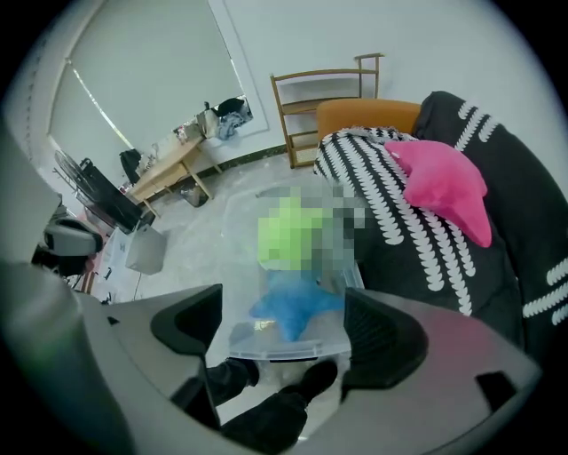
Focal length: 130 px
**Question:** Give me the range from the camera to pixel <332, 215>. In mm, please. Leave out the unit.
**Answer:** 467

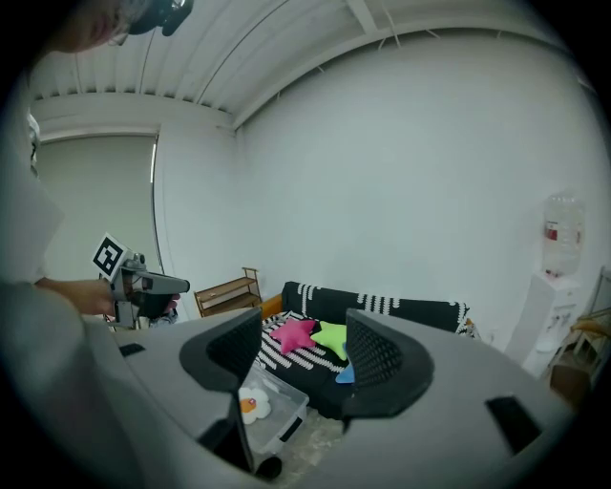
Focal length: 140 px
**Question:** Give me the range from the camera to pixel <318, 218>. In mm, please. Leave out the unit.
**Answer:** 1246

